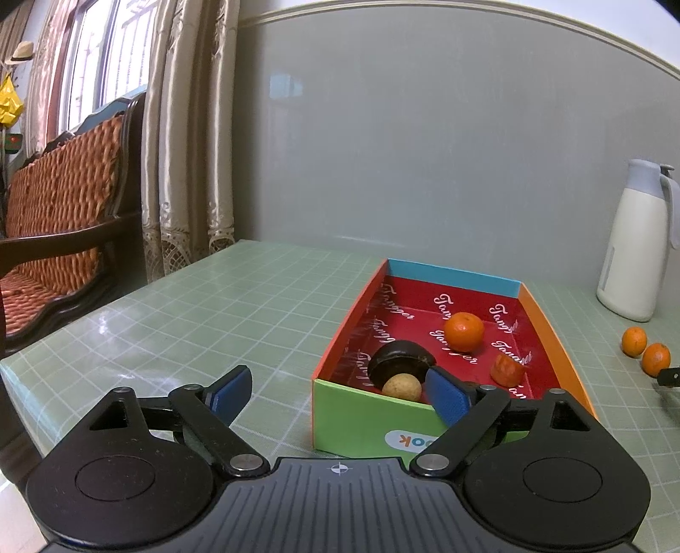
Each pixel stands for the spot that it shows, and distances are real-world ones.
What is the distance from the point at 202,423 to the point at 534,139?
61.0 centimetres

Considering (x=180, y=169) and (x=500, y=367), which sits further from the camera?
(x=180, y=169)

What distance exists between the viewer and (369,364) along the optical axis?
0.228 meters

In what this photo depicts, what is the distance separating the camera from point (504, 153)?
46.7cm

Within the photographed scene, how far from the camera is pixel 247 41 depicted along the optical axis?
536 millimetres

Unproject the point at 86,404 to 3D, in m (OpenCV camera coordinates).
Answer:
(-0.194, 0.085, 0.174)

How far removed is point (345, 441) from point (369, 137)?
53.5 centimetres

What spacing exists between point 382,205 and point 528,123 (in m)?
0.324

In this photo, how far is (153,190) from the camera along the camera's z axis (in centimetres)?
54.9

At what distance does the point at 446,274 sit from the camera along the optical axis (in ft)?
1.133

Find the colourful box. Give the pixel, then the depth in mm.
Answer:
[545, 326], 233 mm

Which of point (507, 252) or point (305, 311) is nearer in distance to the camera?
point (305, 311)

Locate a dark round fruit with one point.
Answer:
(399, 360)

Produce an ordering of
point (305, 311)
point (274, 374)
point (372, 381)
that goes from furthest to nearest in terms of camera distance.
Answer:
point (305, 311) → point (274, 374) → point (372, 381)

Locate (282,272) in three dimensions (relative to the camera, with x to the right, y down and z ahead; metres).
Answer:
(-0.086, -0.032, 0.470)

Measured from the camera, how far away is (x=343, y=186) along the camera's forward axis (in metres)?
0.593

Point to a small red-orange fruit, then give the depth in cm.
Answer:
(507, 369), 23.1 cm

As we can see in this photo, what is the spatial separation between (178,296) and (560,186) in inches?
25.17

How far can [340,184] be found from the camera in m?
0.593

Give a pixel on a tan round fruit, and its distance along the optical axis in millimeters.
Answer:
(402, 386), 205 millimeters

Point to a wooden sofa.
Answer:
(55,238)

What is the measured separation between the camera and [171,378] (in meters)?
0.224
